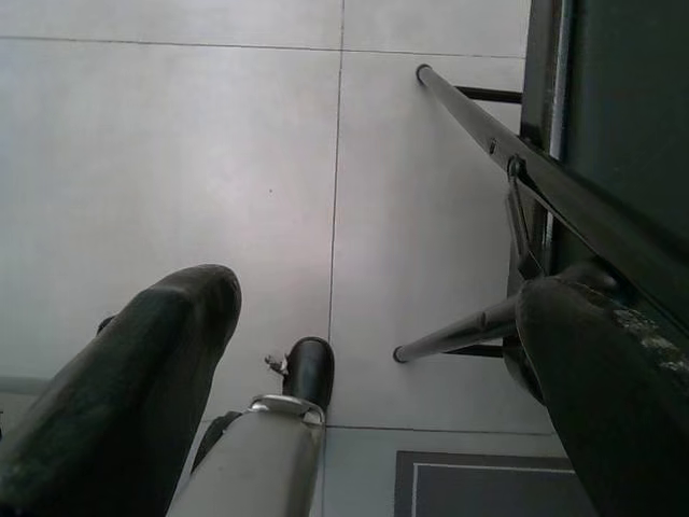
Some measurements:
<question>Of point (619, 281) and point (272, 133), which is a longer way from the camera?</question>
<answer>point (272, 133)</answer>
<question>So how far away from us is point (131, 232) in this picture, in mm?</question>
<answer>It's 647 millimeters away.</answer>
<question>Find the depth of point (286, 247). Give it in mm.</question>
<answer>Depth: 650 millimeters.</answer>
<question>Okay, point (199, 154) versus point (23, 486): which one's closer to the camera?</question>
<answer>That's point (23, 486).</answer>
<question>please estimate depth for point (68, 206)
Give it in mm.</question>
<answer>I'd estimate 647 millimeters.</answer>
